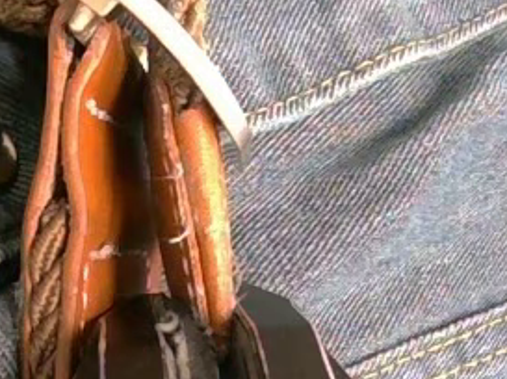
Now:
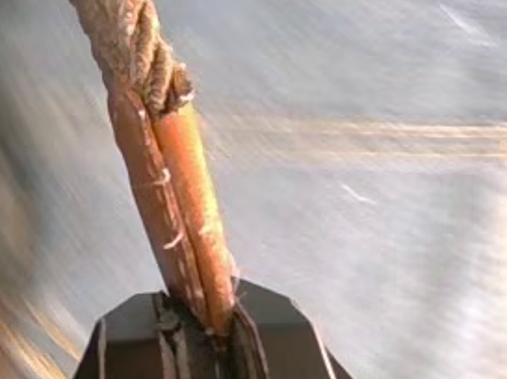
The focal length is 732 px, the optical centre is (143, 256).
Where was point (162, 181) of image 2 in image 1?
moved
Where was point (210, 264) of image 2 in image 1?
moved
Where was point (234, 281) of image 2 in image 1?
on the gripper
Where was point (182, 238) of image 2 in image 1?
moved
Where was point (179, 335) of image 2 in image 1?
on the gripper
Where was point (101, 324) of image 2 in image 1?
on the gripper
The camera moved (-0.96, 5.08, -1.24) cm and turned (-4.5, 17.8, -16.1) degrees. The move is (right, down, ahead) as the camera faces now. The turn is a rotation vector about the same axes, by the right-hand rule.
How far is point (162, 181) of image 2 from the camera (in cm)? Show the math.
In image 1: it moved, so can't triangulate
Estimated depth ≈ 7.8 cm
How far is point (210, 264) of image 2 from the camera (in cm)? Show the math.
In image 1: it moved, so can't triangulate
Estimated depth ≈ 7.9 cm
